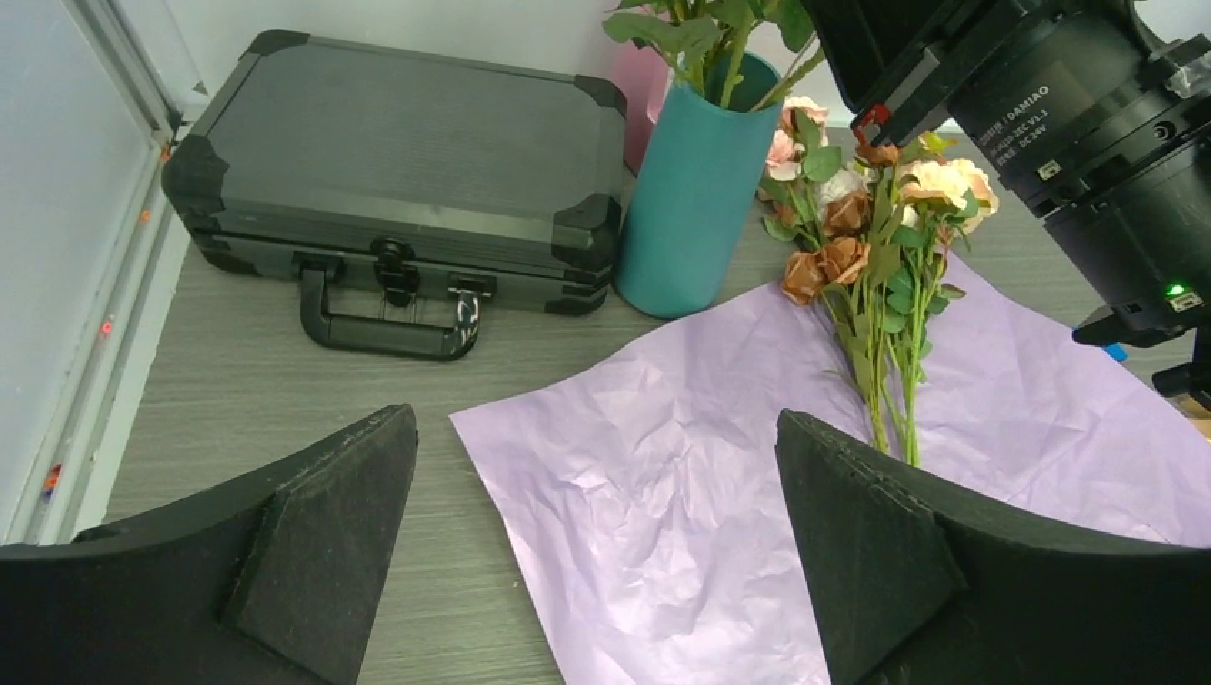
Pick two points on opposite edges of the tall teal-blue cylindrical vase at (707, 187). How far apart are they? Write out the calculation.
Actual size ≈ 8.4 cm
Edges: (643, 166), (752, 202)
Size in pixels = sqrt((752 - 643)^2 + (202 - 166)^2) = 115 px
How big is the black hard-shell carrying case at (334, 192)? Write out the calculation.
Actual size ≈ 32.7 cm
Edges: (164, 167), (617, 235)
Size in pixels = sqrt((617 - 164)^2 + (235 - 167)^2) = 458 px
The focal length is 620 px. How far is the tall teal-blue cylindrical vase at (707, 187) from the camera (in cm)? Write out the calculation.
Distance from the camera = focal length * actual size / size in pixels = 620 * 8.4 / 115 = 45.3 cm
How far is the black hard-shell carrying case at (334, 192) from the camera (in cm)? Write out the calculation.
Distance from the camera = focal length * actual size / size in pixels = 620 * 32.7 / 458 = 44.3 cm
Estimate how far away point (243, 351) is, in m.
0.480
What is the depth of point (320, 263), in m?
0.475
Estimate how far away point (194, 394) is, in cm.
45.8
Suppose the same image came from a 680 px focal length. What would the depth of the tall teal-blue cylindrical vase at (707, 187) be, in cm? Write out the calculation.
Distance from the camera = focal length * actual size / size in pixels = 680 * 8.4 / 115 = 49.7 cm
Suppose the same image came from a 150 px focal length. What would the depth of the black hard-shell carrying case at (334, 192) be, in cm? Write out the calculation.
Distance from the camera = focal length * actual size / size in pixels = 150 * 32.7 / 458 = 10.7 cm
